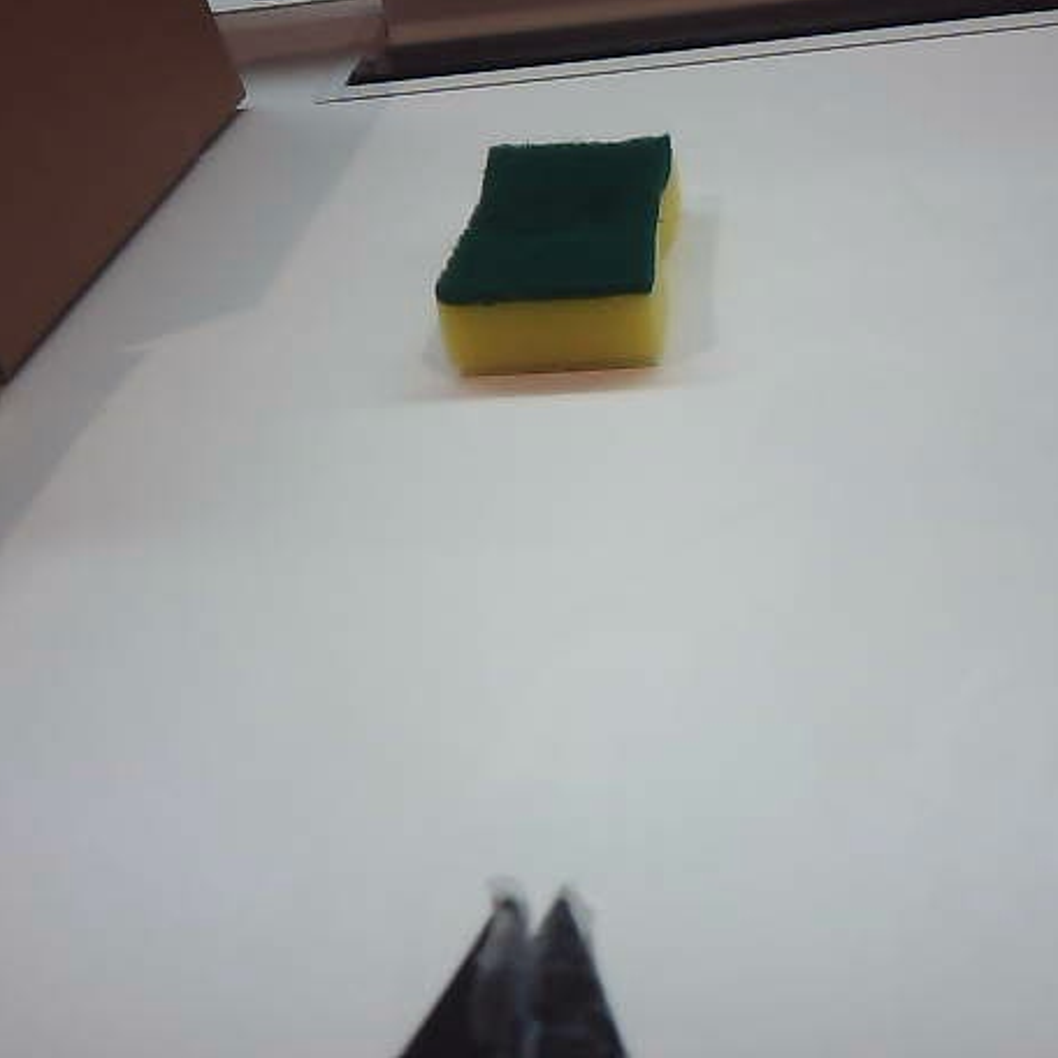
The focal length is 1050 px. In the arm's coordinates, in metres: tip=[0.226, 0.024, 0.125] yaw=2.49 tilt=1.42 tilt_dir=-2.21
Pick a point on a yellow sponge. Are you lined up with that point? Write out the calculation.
Yellow sponge: at (560, 258)
Where the gripper would land, going straight down: below the picture
Error right in the picture ≈ -0.029 m
Error up in the picture ≈ 0.259 m
Picture right, in the arm's axes = (cos(yaw), sin(yaw)) = (cos(2.49), sin(2.49)) = (-0.795, 0.606)
Picture up, in the arm's axes = (-sin(yaw), cos(yaw)) = (-0.606, -0.795)
Move = error right × picture right + error up × picture up = -0.029 × (-0.795, 0.606) + 0.259 × (-0.606, -0.795) = (-0.134, -0.223) m
New position = tip + move = (0.226, 0.024) + (-0.134, -0.223) = (0.092, -0.199) m
Length of the move = √((-0.134)² + (-0.223)²) = 0.260 m
Lined up (within 0.02 m)? 0.260 ≥ 0.02, so no
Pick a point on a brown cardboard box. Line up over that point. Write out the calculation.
Brown cardboard box: at (35, 133)
Where the gripper would land, going straight down: below the picture
Error right in the picture ≈ -0.226 m
Error up in the picture ≈ 0.334 m
Picture right, in the arm's axes = (cos(yaw), sin(yaw)) = (cos(2.49), sin(2.49)) = (-0.795, 0.606)
Picture up, in the arm's axes = (-sin(yaw), cos(yaw)) = (-0.606, -0.795)
Move = error right × picture right + error up × picture up = -0.226 × (-0.795, 0.606) + 0.334 × (-0.606, -0.795) = (-0.023, -0.402) m
New position = tip + move = (0.226, 0.024) + (-0.023, -0.402) = (0.203, -0.378) m
Length of the move = √((-0.023)² + (-0.402)²) = 0.403 m
Lined up before moving (within 0.02 m)? 0.403 ≥ 0.02, so no
